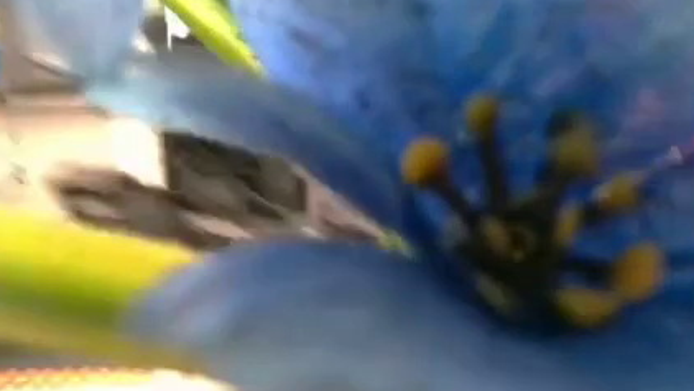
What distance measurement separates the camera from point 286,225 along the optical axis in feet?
0.967

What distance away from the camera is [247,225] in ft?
0.971

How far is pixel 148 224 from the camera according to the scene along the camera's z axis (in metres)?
0.291

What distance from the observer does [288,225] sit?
295 mm

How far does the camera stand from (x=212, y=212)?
296 mm

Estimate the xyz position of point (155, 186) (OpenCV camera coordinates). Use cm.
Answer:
(-10.5, -0.5, 29.8)

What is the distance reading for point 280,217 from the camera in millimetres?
296

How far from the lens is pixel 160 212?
29.3 centimetres

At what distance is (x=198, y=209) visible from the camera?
295 millimetres

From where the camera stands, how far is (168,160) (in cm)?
29.5
